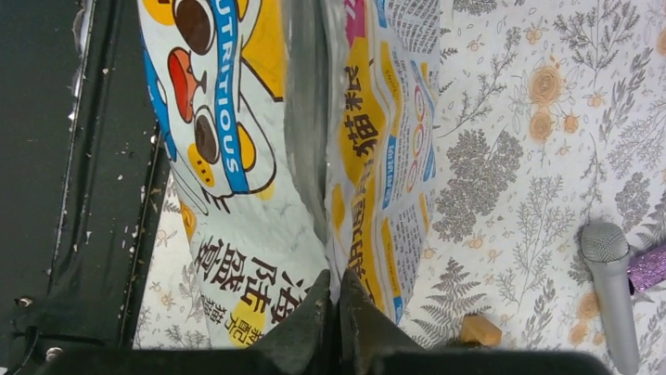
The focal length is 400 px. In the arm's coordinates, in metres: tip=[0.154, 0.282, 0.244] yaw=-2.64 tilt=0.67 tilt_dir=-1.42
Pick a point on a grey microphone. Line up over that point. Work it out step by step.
Grey microphone: at (606, 252)
Where the gripper would land: (275, 185)
Gap right in the picture ≈ 0.359 m
Gap up in the picture ≈ -0.087 m
Picture right, in the arm's axes = (cos(yaw), sin(yaw)) = (cos(-2.64), sin(-2.64)) = (-0.877, -0.481)
Picture up, in the arm's axes = (-sin(yaw), cos(yaw)) = (0.481, -0.877)
Move = gap right · picture right + gap up · picture up = 0.359 · (-0.877, -0.481) + (-0.087) · (0.481, -0.877) = (-0.357, -0.096) m
Target = tip + move = (0.154, 0.282) + (-0.357, -0.096) = (-0.203, 0.186) m
Distance to move = √((-0.357)² + (-0.096)²) = 0.370 m
Already lined up (within 0.02 m)? 0.370 ≥ 0.02, so no
